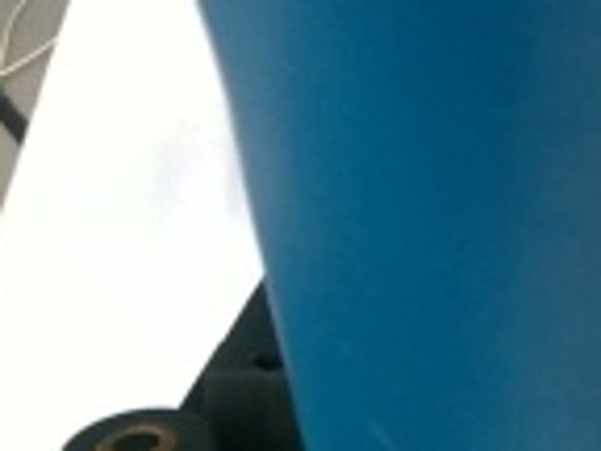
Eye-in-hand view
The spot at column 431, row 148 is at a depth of 4 centimetres.
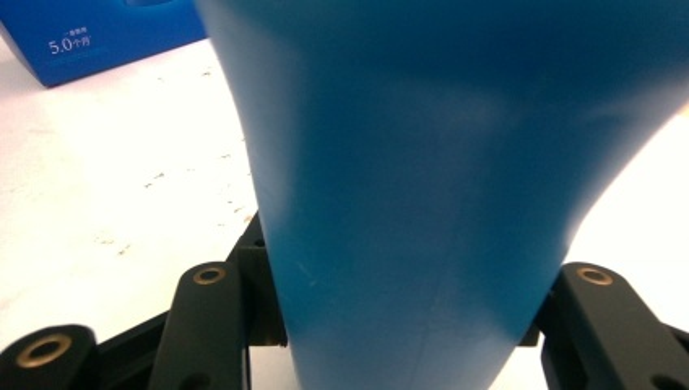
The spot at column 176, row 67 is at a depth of 35 centimetres.
